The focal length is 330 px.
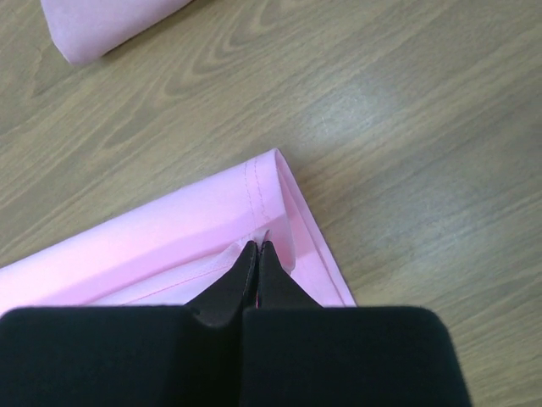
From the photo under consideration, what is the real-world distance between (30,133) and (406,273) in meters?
0.271

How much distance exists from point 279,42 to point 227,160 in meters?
0.077

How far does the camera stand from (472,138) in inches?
7.31

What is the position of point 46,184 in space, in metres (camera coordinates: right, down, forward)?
(-0.163, -0.015, 0.236)

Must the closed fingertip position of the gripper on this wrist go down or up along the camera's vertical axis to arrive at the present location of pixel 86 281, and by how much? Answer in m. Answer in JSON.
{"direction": "down", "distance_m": 0.032}

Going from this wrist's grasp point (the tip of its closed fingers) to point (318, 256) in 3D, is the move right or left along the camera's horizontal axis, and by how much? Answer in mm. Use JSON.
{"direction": "right", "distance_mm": 34}

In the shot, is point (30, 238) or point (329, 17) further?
point (30, 238)

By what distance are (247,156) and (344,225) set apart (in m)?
0.074

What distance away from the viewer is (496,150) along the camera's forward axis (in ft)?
0.605

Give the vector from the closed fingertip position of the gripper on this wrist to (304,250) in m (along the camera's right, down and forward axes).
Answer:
(0.026, 0.009, 0.060)

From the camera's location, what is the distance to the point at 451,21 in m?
0.179

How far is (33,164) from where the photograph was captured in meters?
0.236

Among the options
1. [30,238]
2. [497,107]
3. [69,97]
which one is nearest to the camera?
[497,107]

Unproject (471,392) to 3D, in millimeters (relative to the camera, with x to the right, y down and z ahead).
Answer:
(124, 117, 206)

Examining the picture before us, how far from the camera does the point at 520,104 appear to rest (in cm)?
17.9

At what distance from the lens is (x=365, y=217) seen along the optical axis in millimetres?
202

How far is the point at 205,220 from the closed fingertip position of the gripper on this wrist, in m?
0.063

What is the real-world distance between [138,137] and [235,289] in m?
0.165

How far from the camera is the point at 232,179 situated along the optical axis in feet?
0.640

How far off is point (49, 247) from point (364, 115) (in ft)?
0.785

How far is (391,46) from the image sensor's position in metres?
0.186

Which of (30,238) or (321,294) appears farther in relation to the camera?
(30,238)

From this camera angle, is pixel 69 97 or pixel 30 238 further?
pixel 30 238

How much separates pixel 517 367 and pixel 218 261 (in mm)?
192

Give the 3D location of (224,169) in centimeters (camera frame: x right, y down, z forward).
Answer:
(-3.1, -2.3, 21.3)

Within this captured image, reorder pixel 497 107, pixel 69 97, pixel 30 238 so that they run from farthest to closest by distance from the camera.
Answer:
pixel 30 238 > pixel 69 97 > pixel 497 107

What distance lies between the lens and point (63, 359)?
0.101 feet
